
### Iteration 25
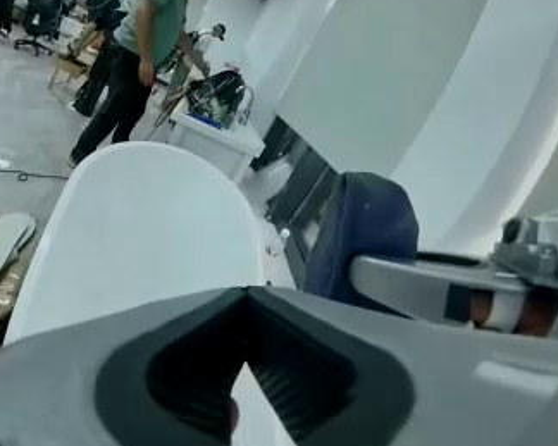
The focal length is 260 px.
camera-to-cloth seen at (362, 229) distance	6.7 inches
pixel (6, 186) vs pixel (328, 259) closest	Pixel (328, 259)
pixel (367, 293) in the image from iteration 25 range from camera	6.5 inches

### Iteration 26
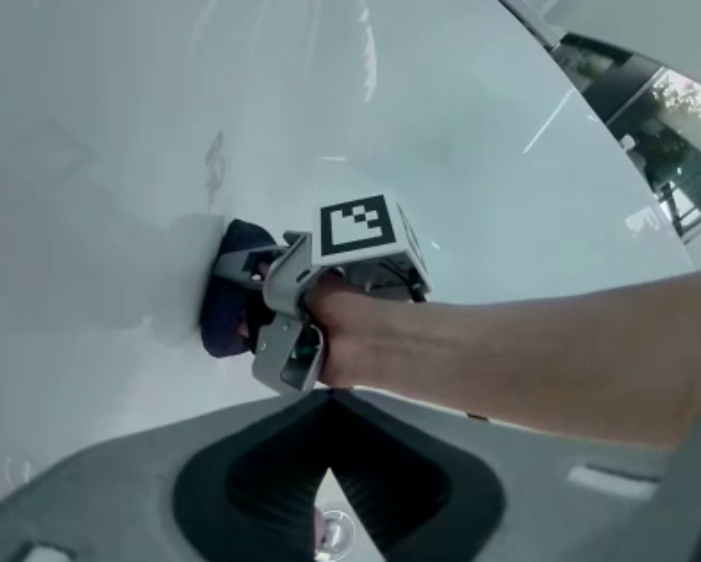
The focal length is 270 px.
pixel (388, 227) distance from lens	7.1 inches

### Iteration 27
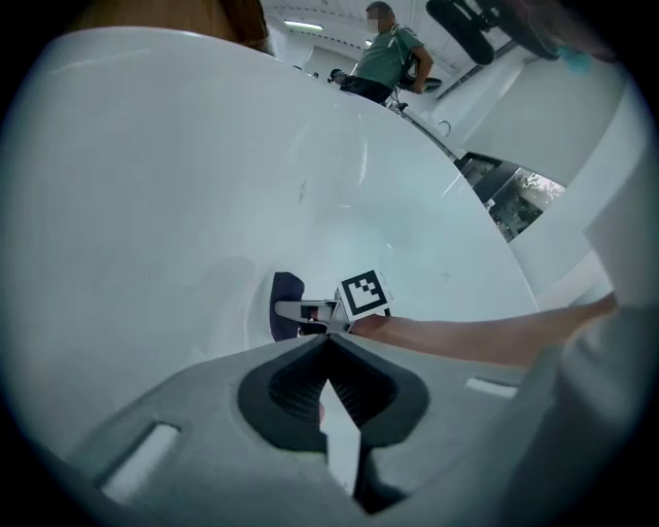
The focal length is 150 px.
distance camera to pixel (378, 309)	8.0 inches
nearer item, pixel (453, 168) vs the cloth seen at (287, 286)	The cloth seen at (287, 286)

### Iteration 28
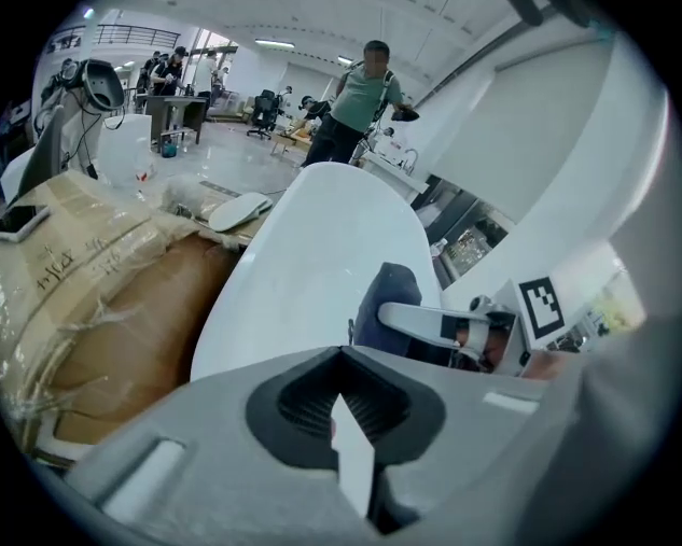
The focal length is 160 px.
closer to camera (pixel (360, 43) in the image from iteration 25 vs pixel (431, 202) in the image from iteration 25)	Pixel (431, 202) in the image from iteration 25
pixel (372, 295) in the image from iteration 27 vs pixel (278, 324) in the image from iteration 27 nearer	Pixel (372, 295) in the image from iteration 27
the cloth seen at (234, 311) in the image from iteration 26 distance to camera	9.7 inches
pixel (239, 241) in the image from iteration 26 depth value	10.8 inches
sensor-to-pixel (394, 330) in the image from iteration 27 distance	8.1 inches
